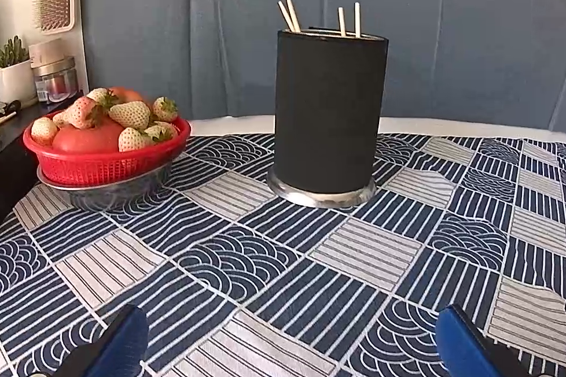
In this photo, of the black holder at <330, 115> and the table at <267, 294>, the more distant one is the black holder.
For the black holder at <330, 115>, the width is 9.8cm.
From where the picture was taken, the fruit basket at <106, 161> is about 26.5cm away.
